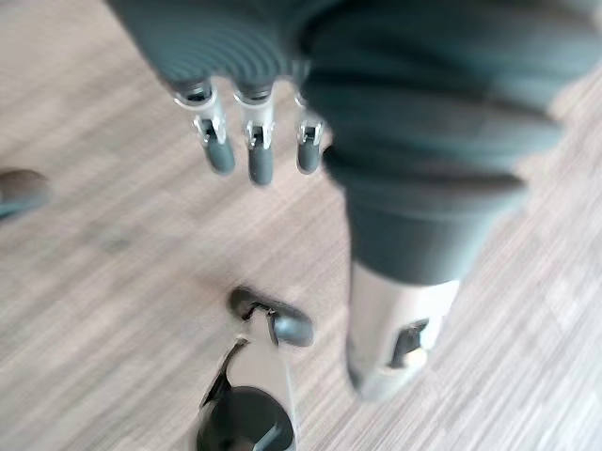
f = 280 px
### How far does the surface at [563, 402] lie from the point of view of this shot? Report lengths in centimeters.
95.2 cm.

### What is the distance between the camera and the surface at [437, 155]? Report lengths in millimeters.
116 mm.

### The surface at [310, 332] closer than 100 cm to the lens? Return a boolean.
True

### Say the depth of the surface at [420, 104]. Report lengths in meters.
0.102 m.

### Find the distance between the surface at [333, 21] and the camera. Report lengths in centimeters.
6.7 cm.

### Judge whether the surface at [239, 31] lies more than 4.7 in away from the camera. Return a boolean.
False

